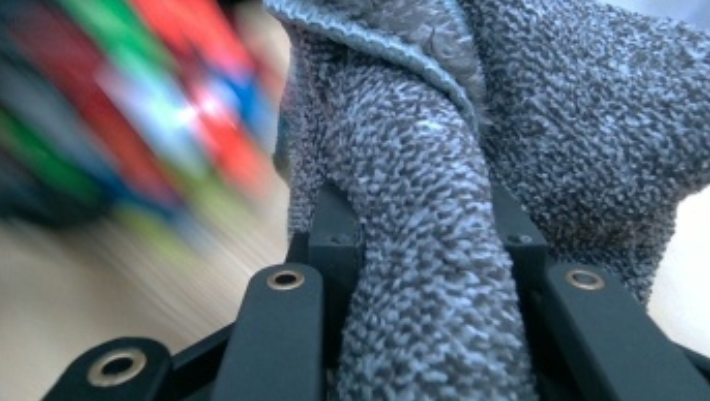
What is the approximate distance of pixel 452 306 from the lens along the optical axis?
0.07 meters

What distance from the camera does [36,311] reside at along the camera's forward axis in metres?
0.24

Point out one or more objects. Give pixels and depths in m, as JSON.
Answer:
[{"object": "cloth", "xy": [512, 141], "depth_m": 0.099}]

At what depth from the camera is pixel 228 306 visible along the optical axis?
0.23 metres

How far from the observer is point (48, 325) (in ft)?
0.76

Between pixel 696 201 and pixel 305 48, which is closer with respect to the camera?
pixel 305 48

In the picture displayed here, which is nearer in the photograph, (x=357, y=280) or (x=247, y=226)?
(x=357, y=280)

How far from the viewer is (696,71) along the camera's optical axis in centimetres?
9.6

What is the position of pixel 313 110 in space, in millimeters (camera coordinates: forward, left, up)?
(102, 9, 20)

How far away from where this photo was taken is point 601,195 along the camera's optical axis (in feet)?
0.31

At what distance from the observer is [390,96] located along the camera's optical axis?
0.284ft

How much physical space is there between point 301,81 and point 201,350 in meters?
0.06

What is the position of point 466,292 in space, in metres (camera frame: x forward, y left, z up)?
(0.066, -0.017, -0.014)

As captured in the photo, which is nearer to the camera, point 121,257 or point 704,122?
point 704,122

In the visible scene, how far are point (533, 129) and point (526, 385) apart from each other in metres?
0.06

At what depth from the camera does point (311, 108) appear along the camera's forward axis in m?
0.10

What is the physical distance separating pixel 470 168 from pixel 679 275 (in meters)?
0.19

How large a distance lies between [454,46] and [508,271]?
4.7 cm
